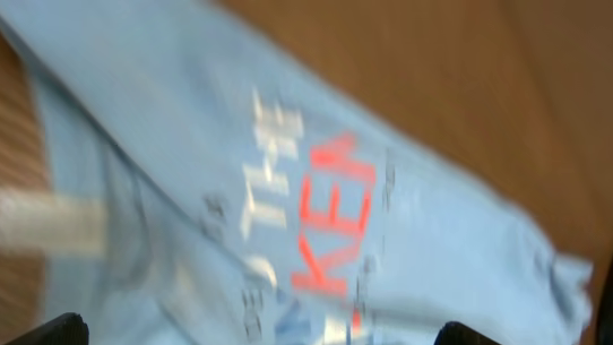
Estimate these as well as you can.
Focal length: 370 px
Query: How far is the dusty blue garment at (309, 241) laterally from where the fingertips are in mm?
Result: right by 33
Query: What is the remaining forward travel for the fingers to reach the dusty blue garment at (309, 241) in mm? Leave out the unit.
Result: 158
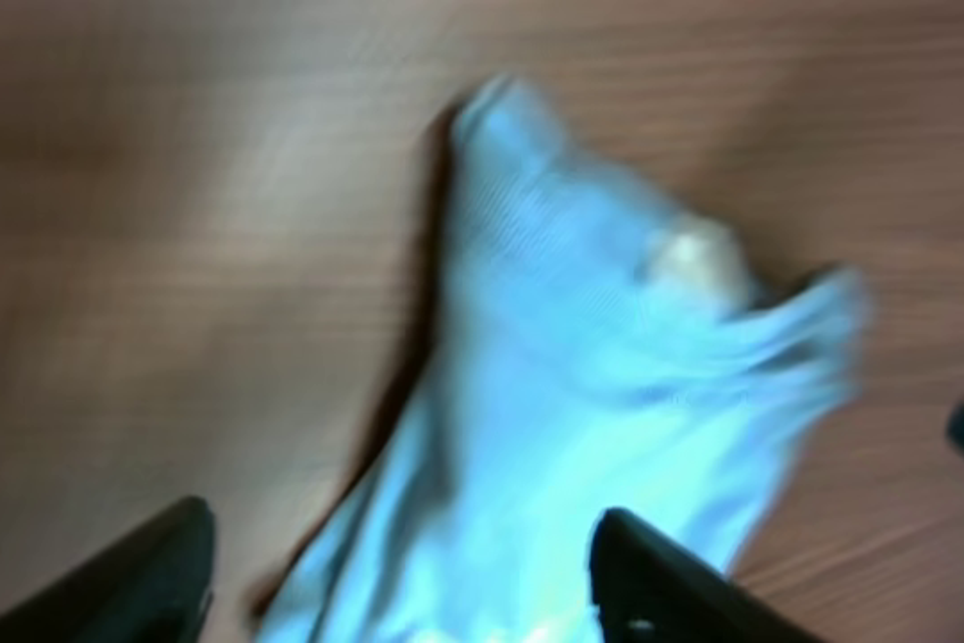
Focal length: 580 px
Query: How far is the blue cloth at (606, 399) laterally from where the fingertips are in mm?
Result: right by 67
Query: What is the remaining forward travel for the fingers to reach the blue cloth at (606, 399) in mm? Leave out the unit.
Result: 92
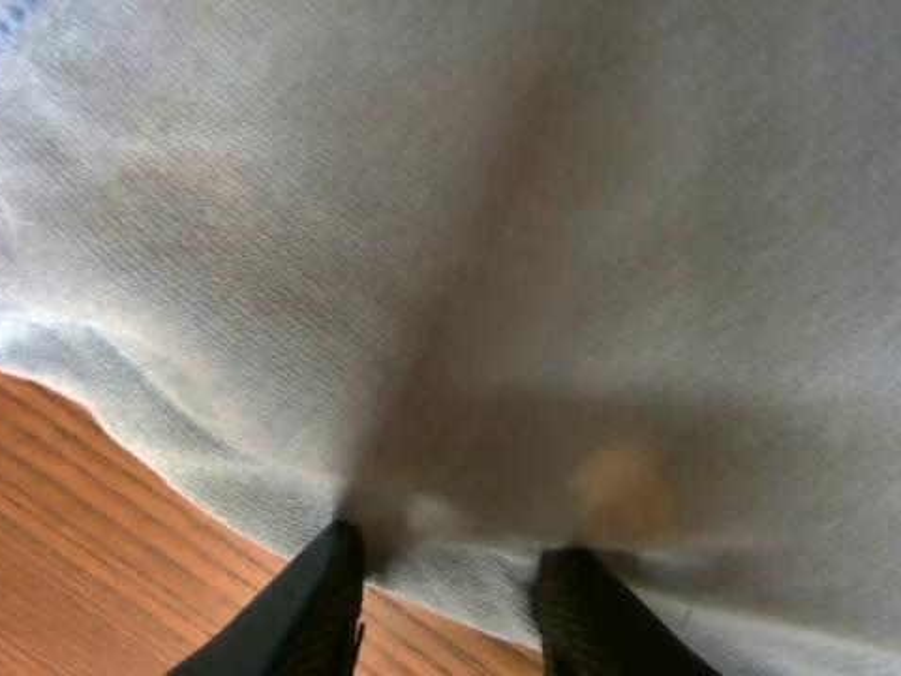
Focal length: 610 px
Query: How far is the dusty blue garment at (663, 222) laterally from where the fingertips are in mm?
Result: right by 26
